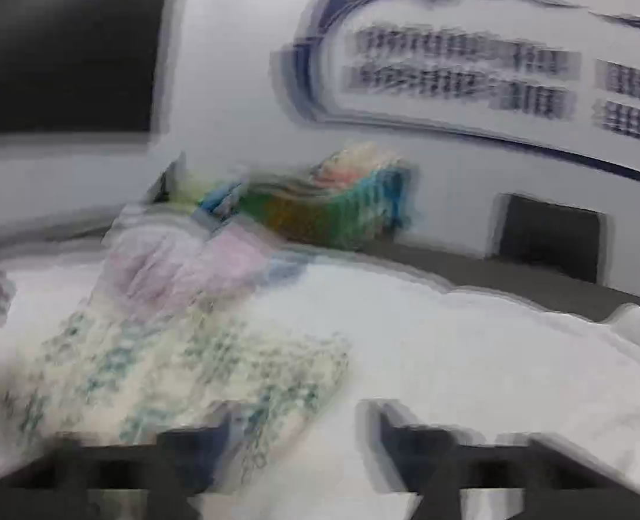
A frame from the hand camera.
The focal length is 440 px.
<question>Next, the distance between pixel x=297, y=379 and pixel x=489, y=46. Report lengths in m.</question>
<answer>Approximately 2.67 m.</answer>
<question>What's the length of the vector from pixel x=510, y=82 to pixel x=563, y=86 (m)?</question>
<answer>Approximately 0.33 m.</answer>
<question>Give me the range from the camera to pixel x=563, y=86. Report lengths in m.</question>
<answer>Approximately 2.20 m.</answer>
